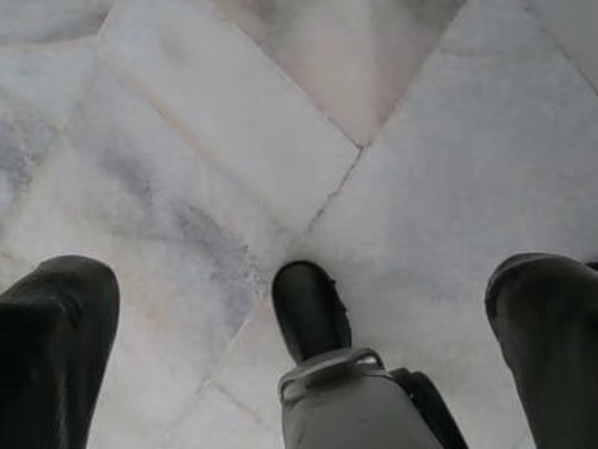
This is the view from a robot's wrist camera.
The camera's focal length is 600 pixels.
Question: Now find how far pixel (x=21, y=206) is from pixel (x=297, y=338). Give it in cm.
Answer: 33.8 cm

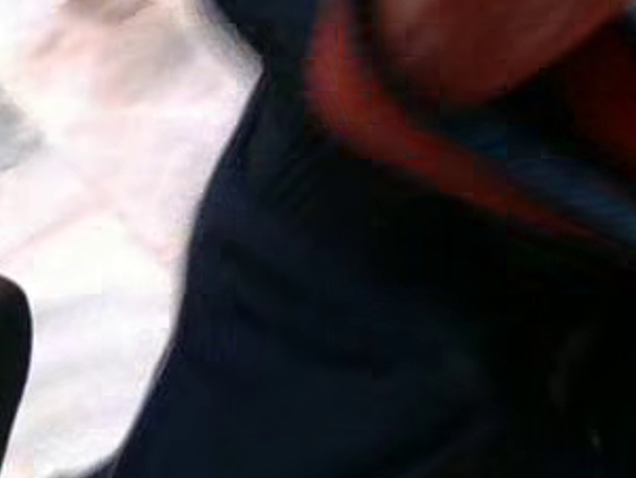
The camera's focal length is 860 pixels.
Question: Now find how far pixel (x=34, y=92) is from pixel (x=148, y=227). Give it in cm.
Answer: 23.9 cm

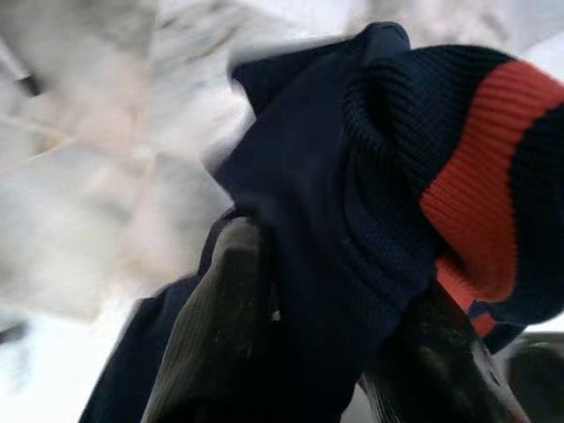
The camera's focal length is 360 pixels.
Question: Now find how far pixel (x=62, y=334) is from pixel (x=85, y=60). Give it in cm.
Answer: 51.8 cm

